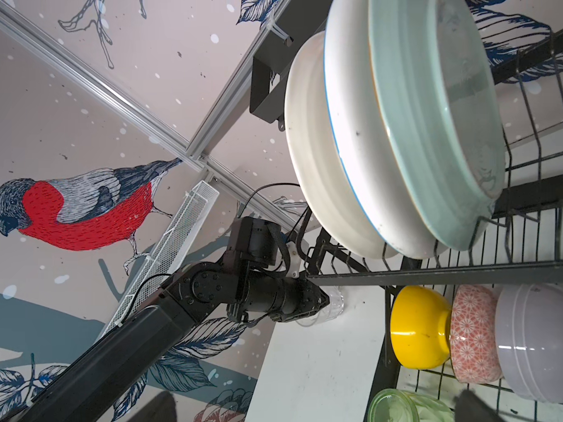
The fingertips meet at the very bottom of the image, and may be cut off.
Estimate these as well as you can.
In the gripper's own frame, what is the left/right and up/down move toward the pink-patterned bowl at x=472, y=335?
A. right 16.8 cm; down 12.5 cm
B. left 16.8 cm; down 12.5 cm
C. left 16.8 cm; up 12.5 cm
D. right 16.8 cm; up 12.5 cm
A.
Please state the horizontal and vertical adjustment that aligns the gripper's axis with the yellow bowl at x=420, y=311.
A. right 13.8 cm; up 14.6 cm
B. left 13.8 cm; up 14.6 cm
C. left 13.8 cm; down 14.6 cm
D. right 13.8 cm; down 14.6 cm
D.
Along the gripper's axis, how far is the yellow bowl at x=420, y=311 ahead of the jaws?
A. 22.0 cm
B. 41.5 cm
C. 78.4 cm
A.
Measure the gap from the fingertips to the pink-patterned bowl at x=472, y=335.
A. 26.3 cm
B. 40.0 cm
A.
